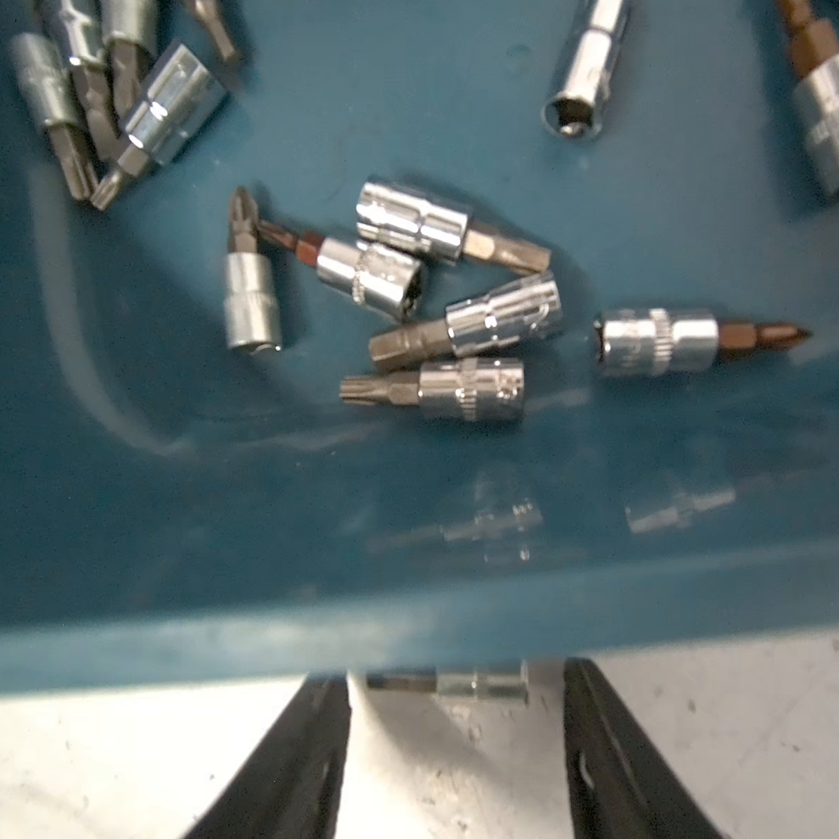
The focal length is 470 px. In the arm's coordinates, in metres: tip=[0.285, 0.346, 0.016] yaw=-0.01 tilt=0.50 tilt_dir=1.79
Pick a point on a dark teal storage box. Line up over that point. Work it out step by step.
Dark teal storage box: pixel (46, 389)
Going straight down, the gripper lands at: (463, 680)
Offset right in the image ≈ -0.087 m
Offset up in the image ≈ 0.057 m
Image right, in the arm's axes = (cos(yaw), sin(yaw)) = (cos(-0.01), sin(-0.01)) = (1.000, -0.010)
Image up, in the arm's axes = (-sin(yaw), cos(yaw)) = (0.010, 1.000)
Move = offset right * image right + offset up * image up = -0.087 * (1.000, -0.010) + 0.057 * (0.010, 1.000) = (-0.086, 0.058) m
Goal = tip + move = (0.285, 0.346) + (-0.086, 0.058) = (0.199, 0.404) m
Length of the move = sqrt((-0.086)^2 + 0.058^2) = 0.104 m
Lined up already (within 0.02 m)? 0.104 >= 0.02, so no
